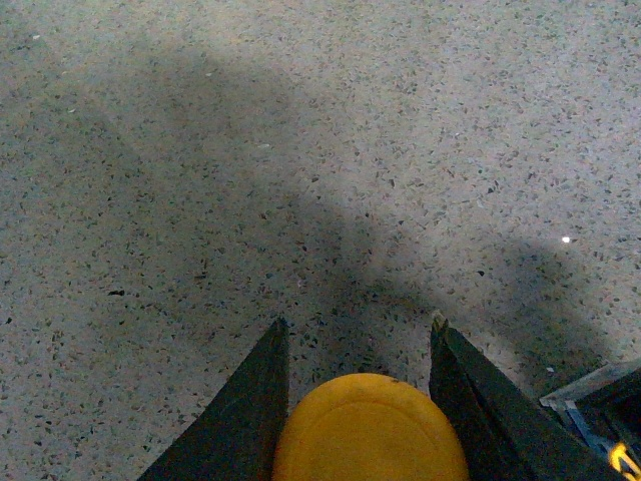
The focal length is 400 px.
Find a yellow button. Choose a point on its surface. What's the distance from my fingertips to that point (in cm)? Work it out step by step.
Where the fingertips would meet: at (355, 330), depth ≈ 10.2 cm
Yellow button: at (368, 432), depth ≈ 7.4 cm
Ahead = object depth - fingertip depth = 7.4 - 10.2 = -2.8 cm
Right of the fingertips ≈ 0.0 cm
Down from the fingertips ≈ 1.3 cm
Distance = sqrt(ahead^2 + right^2 + down^2) = sqrt((-2.8)^2 + 0.0^2 + 1.3^2) = 3.1 cm
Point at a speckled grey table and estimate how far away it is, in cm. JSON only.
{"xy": [301, 150], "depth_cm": 18.8}
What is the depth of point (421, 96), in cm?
19.8
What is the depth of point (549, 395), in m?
0.138
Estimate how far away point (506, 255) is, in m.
0.162
